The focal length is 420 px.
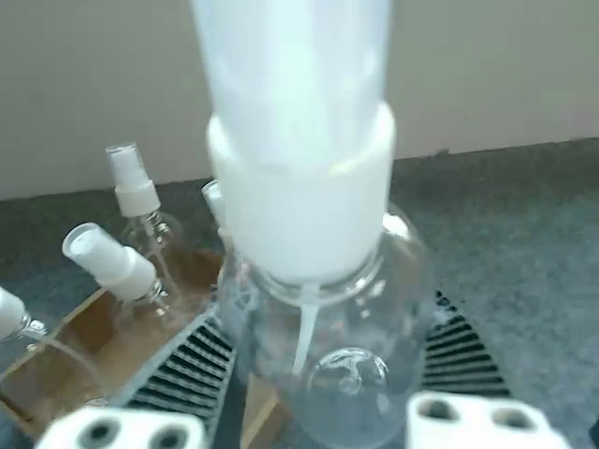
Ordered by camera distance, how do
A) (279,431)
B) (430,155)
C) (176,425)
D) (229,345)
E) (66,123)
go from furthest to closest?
(430,155)
(66,123)
(279,431)
(229,345)
(176,425)

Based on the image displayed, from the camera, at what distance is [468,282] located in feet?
1.137

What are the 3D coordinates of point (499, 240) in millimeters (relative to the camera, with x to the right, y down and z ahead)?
(180, 16, 381)

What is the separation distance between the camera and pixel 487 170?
46.2 centimetres

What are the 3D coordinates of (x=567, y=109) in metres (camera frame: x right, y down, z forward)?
(0.301, -0.127, 0.475)

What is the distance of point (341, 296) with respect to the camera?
8.7cm

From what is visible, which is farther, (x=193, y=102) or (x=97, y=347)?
(x=193, y=102)

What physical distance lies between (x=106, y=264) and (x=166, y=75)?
0.860ft

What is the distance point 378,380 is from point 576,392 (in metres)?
0.251

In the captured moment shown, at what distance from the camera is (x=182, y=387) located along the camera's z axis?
0.090m

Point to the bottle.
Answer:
(328, 347)

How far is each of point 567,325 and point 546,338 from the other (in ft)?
0.073

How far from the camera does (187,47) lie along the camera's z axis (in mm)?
382

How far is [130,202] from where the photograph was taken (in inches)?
9.94

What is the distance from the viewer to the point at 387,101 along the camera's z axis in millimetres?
440

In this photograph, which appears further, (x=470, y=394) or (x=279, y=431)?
(x=279, y=431)

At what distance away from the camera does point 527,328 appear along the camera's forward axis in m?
0.310

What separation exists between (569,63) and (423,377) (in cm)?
47.4
